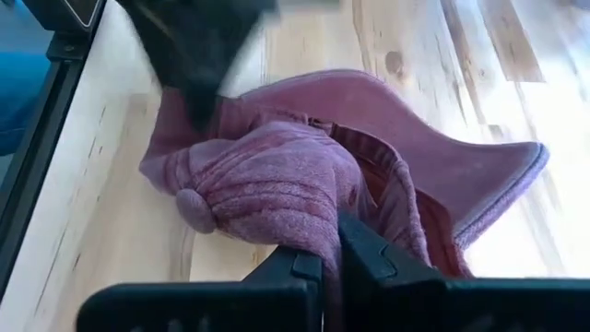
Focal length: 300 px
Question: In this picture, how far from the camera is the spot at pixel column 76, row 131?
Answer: Approx. 20.0 cm.

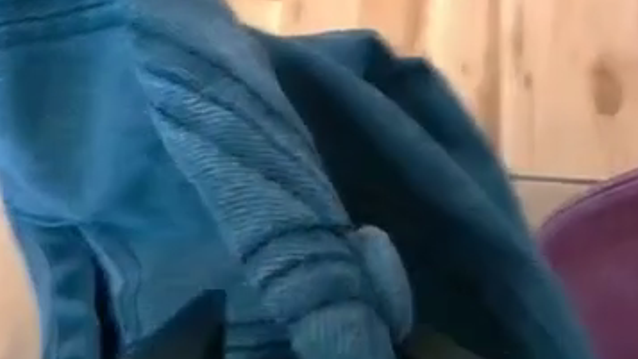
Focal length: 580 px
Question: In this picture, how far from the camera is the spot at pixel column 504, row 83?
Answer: Approx. 35.5 cm.

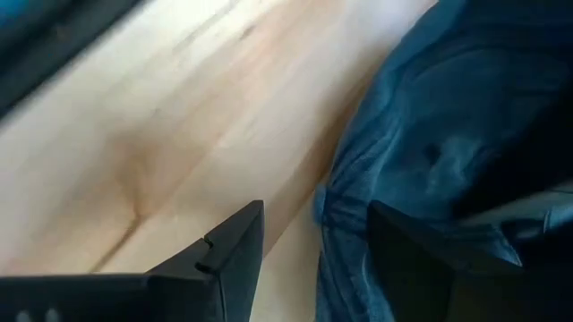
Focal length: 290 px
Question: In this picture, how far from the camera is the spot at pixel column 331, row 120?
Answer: Approx. 13.1 cm.

